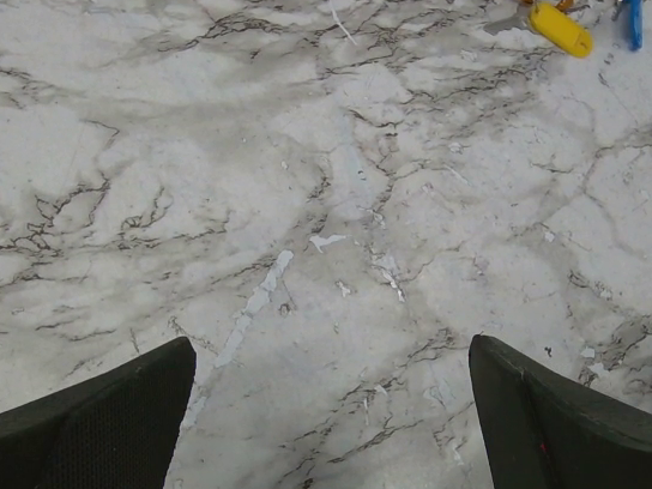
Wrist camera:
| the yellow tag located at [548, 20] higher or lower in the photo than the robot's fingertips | higher |
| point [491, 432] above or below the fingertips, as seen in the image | below |
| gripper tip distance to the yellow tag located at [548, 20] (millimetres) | 287 |
